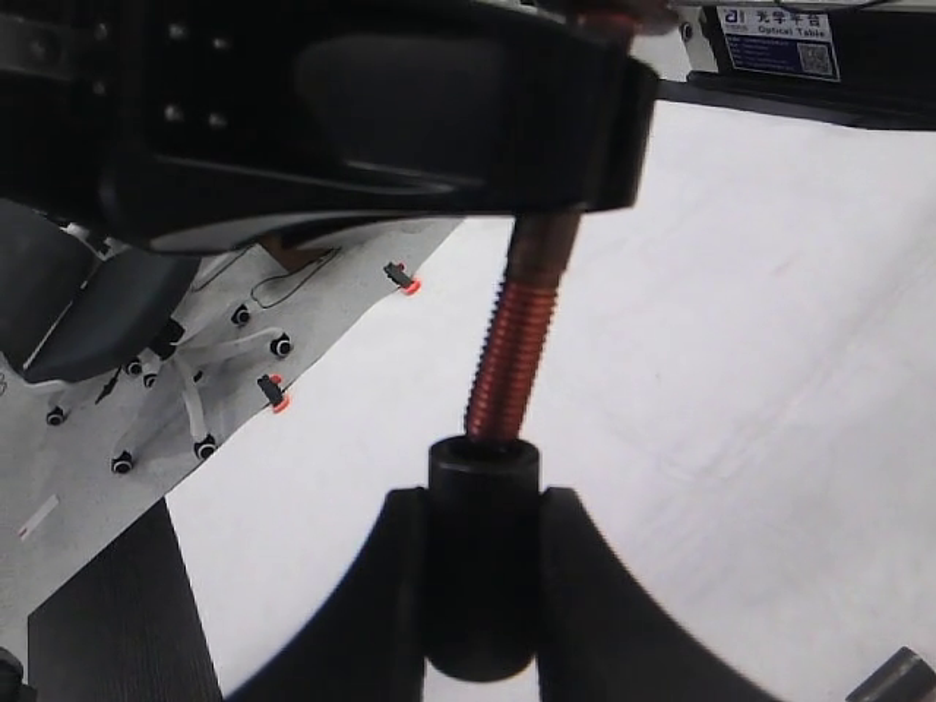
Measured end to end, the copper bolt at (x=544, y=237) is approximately 4 centimeters.
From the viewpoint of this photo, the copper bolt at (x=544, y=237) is 10 centimeters away.
